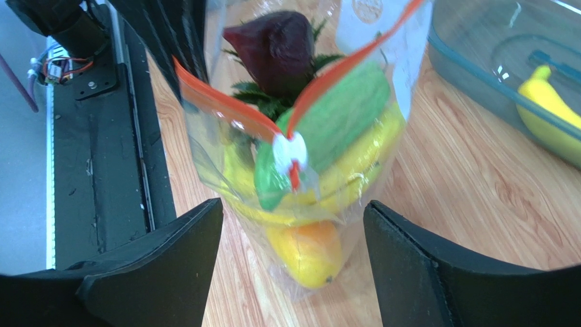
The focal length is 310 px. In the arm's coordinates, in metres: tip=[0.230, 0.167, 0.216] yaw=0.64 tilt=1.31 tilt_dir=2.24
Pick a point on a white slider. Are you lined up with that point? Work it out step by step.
White slider: pixel (290, 153)
Where the gripper would land if lowered vertically: (310, 266)
Gap right in the image ~ 0.004 m
Gap up in the image ~ 0.011 m
Image right, in the arm's axes = (cos(yaw), sin(yaw)) = (cos(0.64), sin(0.64)) = (0.802, 0.597)
Image up, in the arm's axes = (-sin(yaw), cos(yaw)) = (-0.597, 0.802)
Move = gap right * image right + gap up * image up = 0.004 * (0.802, 0.597) + 0.011 * (-0.597, 0.802) = (-0.003, 0.011) m
Target = tip + move = (0.230, 0.167) + (-0.003, 0.011) = (0.227, 0.178) m
Distance to move = sqrt((-0.003)**2 + 0.011**2) = 0.011 m
Lined up (within 0.02 m)? 0.011 < 0.02, so yes
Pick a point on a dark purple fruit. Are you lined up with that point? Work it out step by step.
Dark purple fruit: pixel (280, 44)
Where the gripper would land if lowered vertically: (310, 266)
Gap right in the image ~ -0.005 m
Gap up in the image ~ 0.094 m
Image right, in the arm's axes = (cos(yaw), sin(yaw)) = (cos(0.64), sin(0.64)) = (0.802, 0.597)
Image up, in the arm's axes = (-sin(yaw), cos(yaw)) = (-0.597, 0.802)
Move = gap right * image right + gap up * image up = -0.005 * (0.802, 0.597) + 0.094 * (-0.597, 0.802) = (-0.060, 0.072) m
Target = tip + move = (0.230, 0.167) + (-0.060, 0.072) = (0.170, 0.239) m
Distance to move = sqrt((-0.060)**2 + 0.072**2) = 0.094 m
Lined up (within 0.02 m)? 0.094 >= 0.02, so no
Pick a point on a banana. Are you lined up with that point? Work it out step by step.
Banana: pixel (545, 95)
Where the gripper would land if lowered vertically: (310, 266)
Gap right in the image ~ 0.256 m
Gap up in the image ~ 0.163 m
Image right, in the arm's axes = (cos(yaw), sin(yaw)) = (cos(0.64), sin(0.64)) = (0.802, 0.597)
Image up, in the arm's axes = (-sin(yaw), cos(yaw)) = (-0.597, 0.802)
Move = gap right * image right + gap up * image up = 0.256 * (0.802, 0.597) + 0.163 * (-0.597, 0.802) = (0.108, 0.284) m
Target = tip + move = (0.230, 0.167) + (0.108, 0.284) = (0.338, 0.451) m
Distance to move = sqrt(0.108**2 + 0.284**2) = 0.304 m
Lined up (within 0.02 m)? 0.304 >= 0.02, so no
